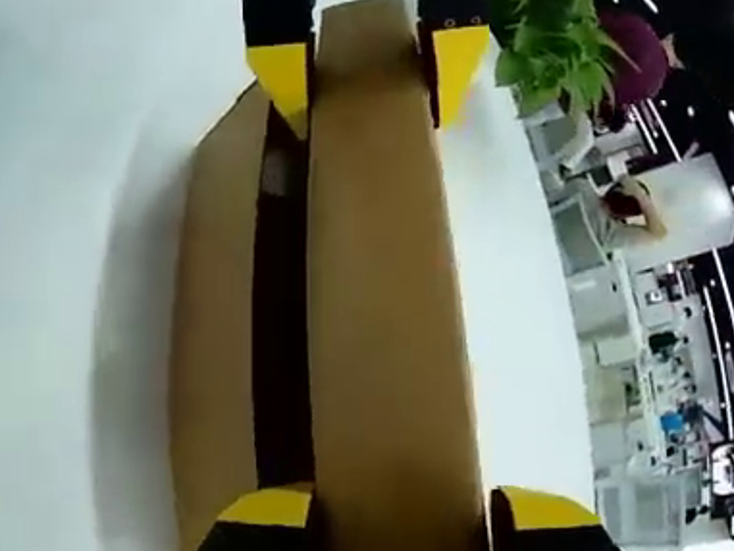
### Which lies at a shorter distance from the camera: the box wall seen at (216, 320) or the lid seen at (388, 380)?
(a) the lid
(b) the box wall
(a) the lid

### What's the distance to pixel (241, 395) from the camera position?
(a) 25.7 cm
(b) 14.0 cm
(b) 14.0 cm

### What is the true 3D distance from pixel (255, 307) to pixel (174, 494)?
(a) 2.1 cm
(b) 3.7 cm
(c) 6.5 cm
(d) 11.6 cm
(d) 11.6 cm

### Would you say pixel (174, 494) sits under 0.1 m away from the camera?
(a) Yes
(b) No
(b) No

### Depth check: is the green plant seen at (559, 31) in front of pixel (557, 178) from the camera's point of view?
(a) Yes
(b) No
(a) Yes

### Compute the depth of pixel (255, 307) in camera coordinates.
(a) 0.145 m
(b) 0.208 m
(a) 0.145 m

